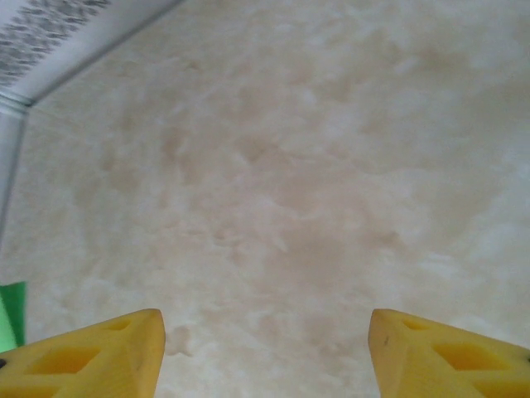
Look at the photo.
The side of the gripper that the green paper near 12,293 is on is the left.
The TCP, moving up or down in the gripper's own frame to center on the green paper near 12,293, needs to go 11.3 centimetres down.
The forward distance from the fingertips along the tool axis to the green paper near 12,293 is 14.2 centimetres.
